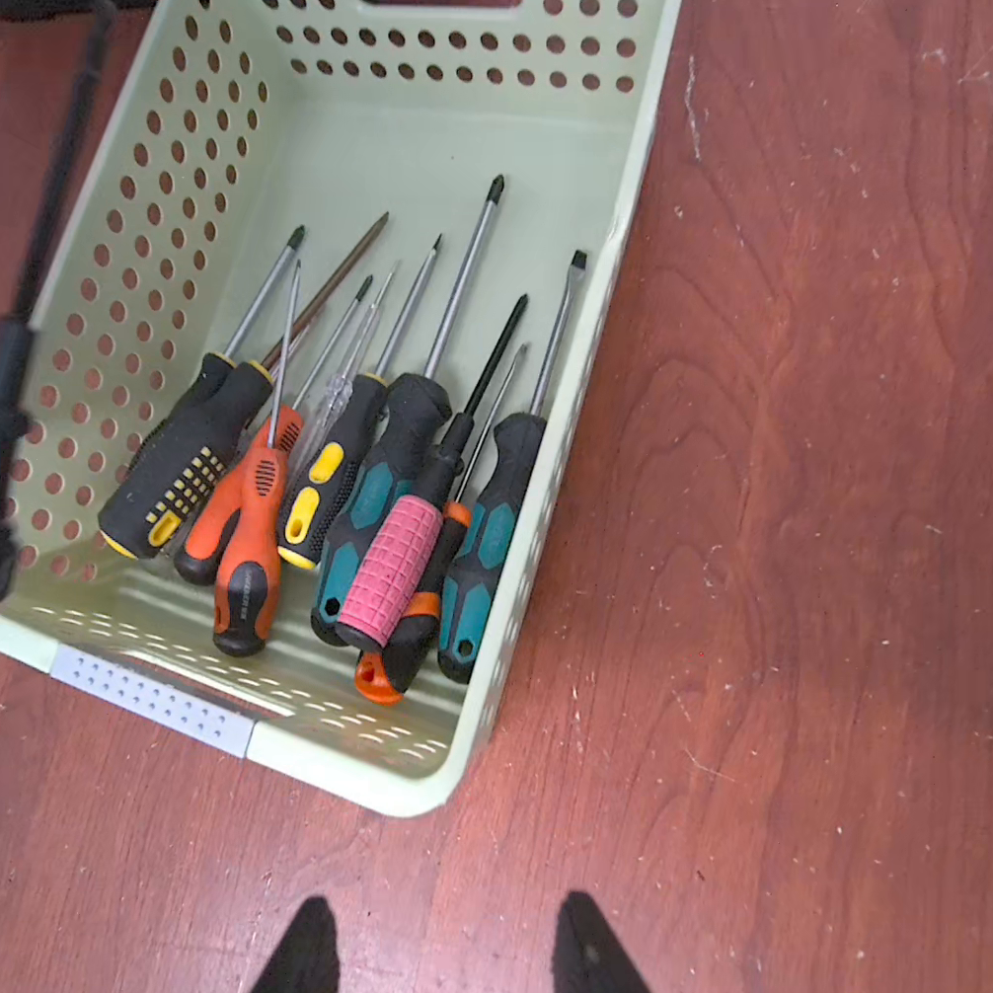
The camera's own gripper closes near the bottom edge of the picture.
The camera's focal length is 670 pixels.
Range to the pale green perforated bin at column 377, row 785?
18.9 cm
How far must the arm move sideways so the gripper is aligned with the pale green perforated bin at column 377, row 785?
left 2.5 cm
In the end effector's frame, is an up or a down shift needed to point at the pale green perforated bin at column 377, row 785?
down
